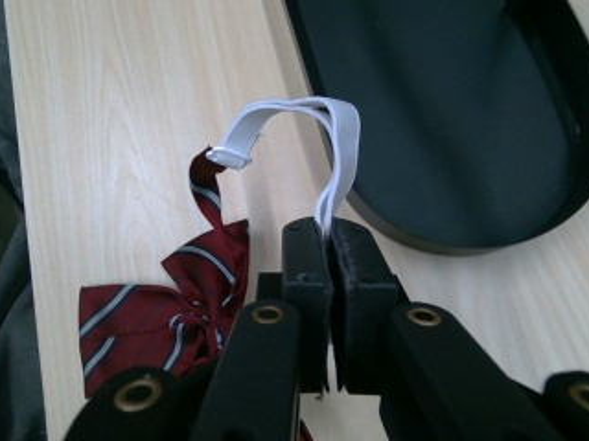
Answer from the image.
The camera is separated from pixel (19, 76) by 0.282 metres.
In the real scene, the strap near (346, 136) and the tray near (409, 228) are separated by 0.146 metres, point to point.
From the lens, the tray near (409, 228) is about 0.239 metres away.
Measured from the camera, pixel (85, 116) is 0.271 metres away.
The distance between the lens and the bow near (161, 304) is 0.230 metres.
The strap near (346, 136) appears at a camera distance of 0.106 metres.
